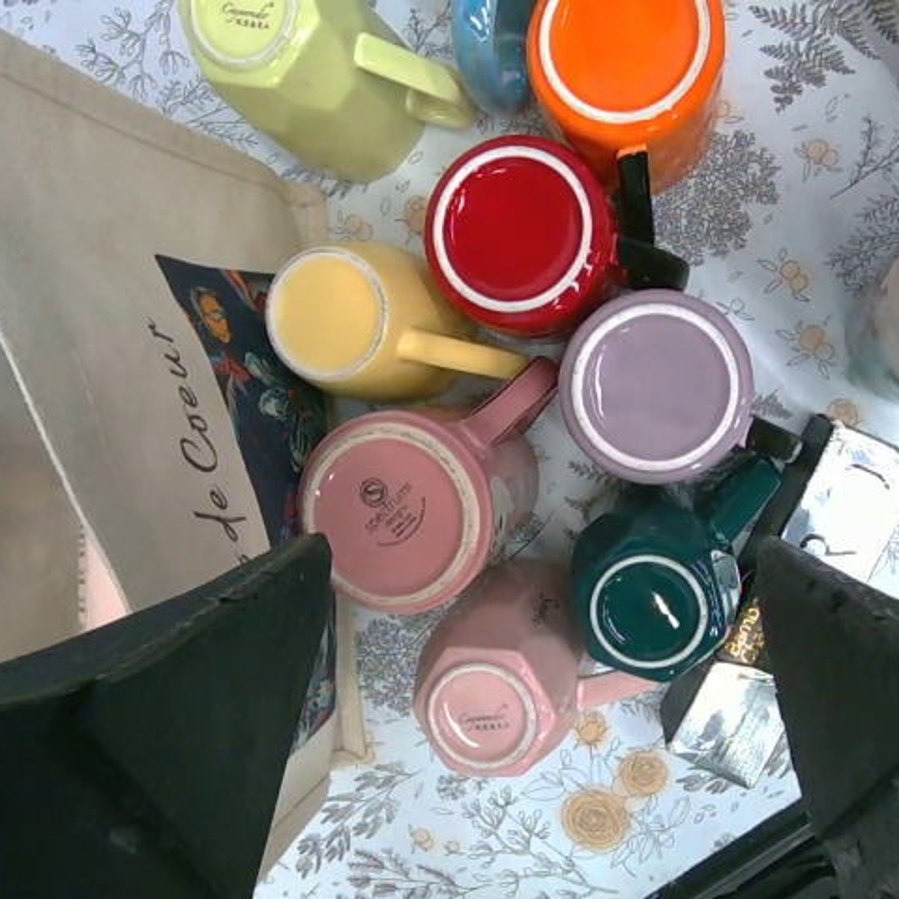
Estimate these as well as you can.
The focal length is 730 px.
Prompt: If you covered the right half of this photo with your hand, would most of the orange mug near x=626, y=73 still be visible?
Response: No

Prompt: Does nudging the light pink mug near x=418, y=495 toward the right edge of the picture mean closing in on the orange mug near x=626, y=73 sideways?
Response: Yes

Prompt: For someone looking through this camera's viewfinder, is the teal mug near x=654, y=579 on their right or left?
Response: Right

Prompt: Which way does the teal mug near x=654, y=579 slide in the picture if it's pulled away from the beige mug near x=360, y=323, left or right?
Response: Right

